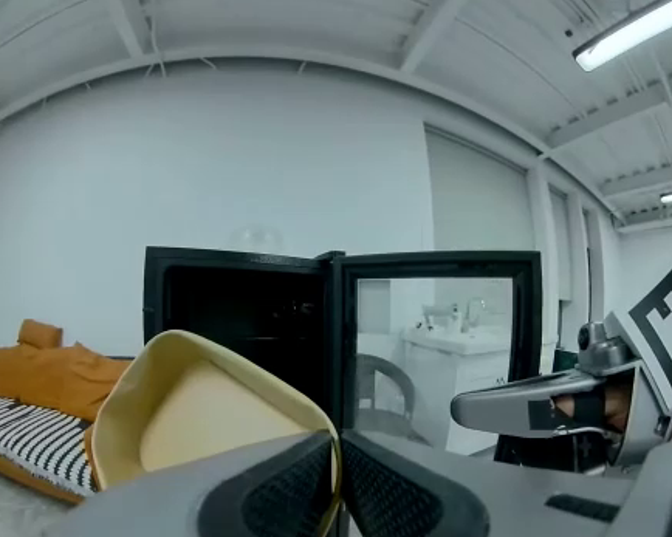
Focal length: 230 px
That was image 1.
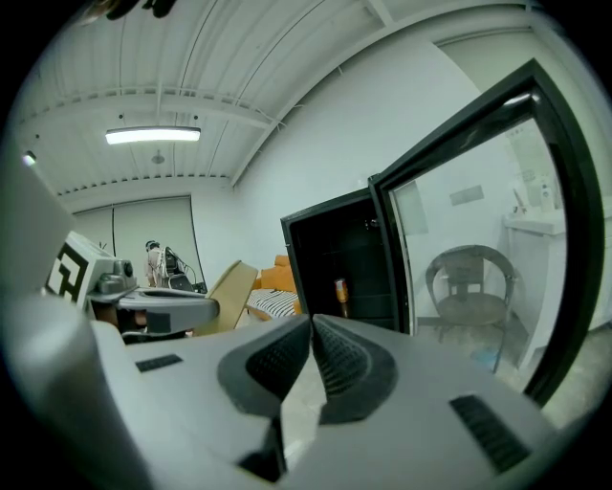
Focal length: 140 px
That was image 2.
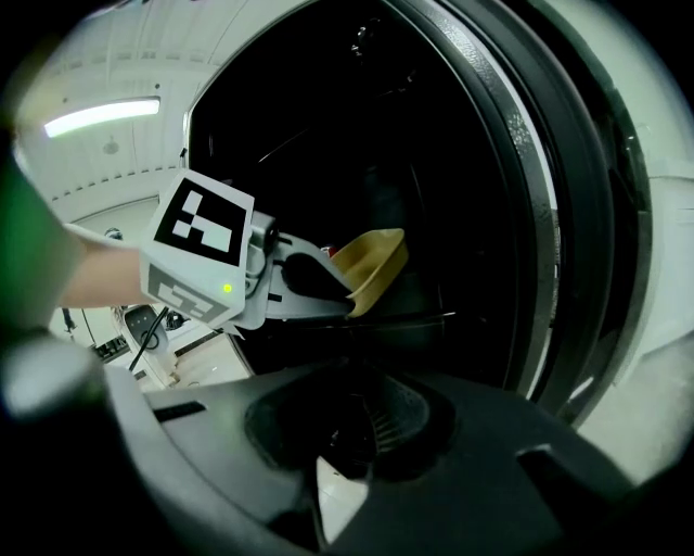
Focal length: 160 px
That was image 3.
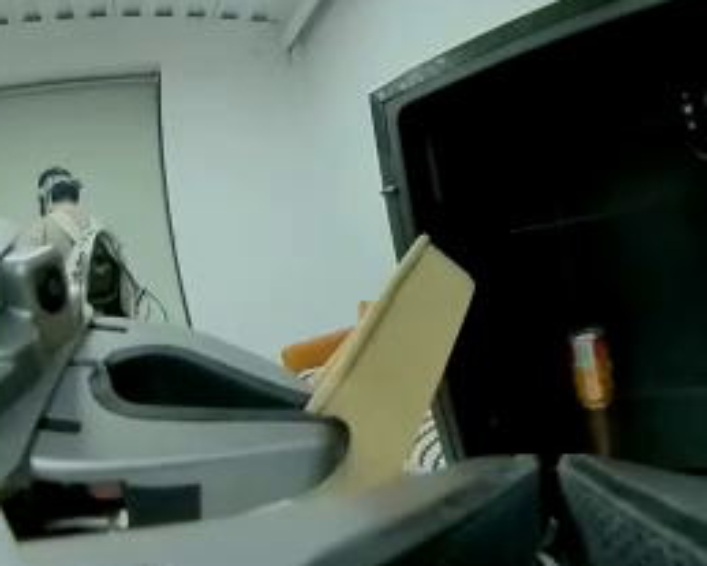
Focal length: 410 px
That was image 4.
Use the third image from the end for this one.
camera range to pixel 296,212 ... 49.8 centimeters
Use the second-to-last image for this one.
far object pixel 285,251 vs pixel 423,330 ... Pixel 423,330
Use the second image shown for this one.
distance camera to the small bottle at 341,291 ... 68.7 centimeters
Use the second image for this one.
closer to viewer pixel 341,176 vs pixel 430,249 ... Pixel 430,249
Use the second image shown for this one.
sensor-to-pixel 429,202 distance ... 21.7 centimeters
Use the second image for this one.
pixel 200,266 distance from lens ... 251.7 centimeters
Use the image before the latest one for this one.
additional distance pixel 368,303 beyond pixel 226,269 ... 11.4 centimeters
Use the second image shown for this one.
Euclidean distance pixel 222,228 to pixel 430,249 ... 340.0 centimeters
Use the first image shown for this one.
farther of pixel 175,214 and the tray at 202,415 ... Pixel 175,214
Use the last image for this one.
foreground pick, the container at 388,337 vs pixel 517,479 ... Pixel 517,479
